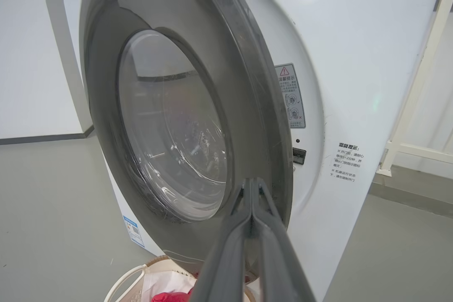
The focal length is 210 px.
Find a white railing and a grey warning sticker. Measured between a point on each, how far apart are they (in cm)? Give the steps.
White railing: pixel (394, 147), depth ≈ 101.5 cm
Grey warning sticker: pixel (288, 83), depth ≈ 27.4 cm
Offset across the image ≈ 70.7 cm
Depth offset = 101.5 − 27.4 = 74.1 cm
Straight-line distance = √(offset across the image² + depth offset²) = √(70.7² + 74.1²) = 102.4 cm
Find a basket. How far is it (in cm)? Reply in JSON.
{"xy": [160, 264], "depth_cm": 53.4}
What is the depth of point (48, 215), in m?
0.870
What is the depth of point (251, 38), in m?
0.148
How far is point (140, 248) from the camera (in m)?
0.734
